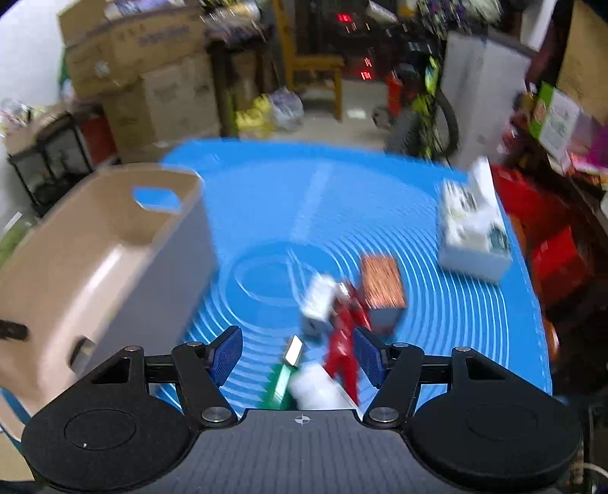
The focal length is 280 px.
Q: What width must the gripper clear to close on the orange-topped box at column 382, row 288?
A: 0.04 m
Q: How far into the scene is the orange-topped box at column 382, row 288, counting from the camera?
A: 0.24 m
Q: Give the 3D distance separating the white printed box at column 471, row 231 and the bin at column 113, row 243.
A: 0.47 m
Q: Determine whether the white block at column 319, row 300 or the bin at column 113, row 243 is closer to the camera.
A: the white block
